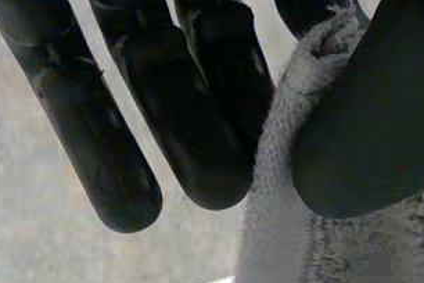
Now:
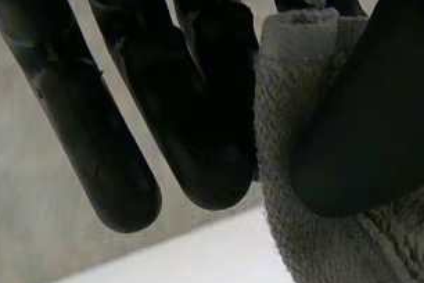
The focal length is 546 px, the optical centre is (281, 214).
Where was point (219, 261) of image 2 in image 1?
out of view
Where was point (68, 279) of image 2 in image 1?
out of view
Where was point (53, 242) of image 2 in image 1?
out of view
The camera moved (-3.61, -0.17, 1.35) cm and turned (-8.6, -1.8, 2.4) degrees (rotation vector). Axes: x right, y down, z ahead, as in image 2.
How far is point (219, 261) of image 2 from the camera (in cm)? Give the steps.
Match in image 1: out of view, so can't triangulate
Depth ≈ 50.9 cm
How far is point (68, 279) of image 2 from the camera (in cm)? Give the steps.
Match in image 1: out of view, so can't triangulate
Depth ≈ 56.2 cm
